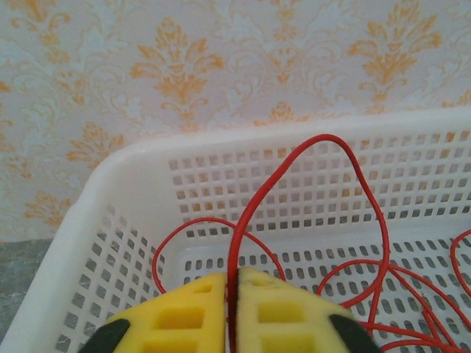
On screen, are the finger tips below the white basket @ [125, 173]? Yes.
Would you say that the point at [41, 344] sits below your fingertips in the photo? Yes.
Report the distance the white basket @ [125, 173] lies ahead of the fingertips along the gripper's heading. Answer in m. The white basket @ [125, 173] is 0.119 metres ahead.
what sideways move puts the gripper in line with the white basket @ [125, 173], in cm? Probably 8.0 centimetres to the left.
